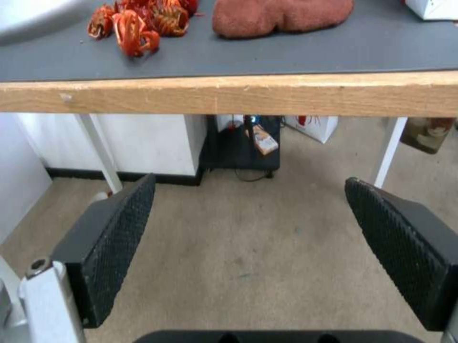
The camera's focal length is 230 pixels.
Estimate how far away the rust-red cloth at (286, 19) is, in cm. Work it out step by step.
Physical span ≈ 14.5 cm
Opposite edges: (213, 19), (345, 19)
Apparent span = 345 − 213 = 132 px
Depth = focal length × physical span ÷ apparent span = 230 × 14.5 ÷ 132 = 25.3 cm
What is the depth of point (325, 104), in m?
0.191
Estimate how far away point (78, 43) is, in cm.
31.6
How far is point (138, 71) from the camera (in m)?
0.234
